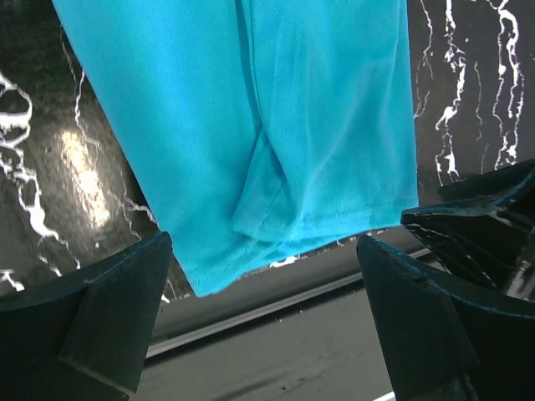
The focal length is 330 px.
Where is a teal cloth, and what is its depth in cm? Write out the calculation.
Pixel: (259, 114)
Edge pixels: (123, 148), (413, 133)
Apparent size = √((413 - 123)² + (148 - 133)²) = 290 px
Physical size ≈ 18.7 cm
Distance from the camera = focal length · physical size / apparent size = 330 · 18.7 / 290 = 21.3 cm
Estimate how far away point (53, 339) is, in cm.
7.0
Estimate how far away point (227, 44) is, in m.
0.18
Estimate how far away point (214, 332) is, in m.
0.24
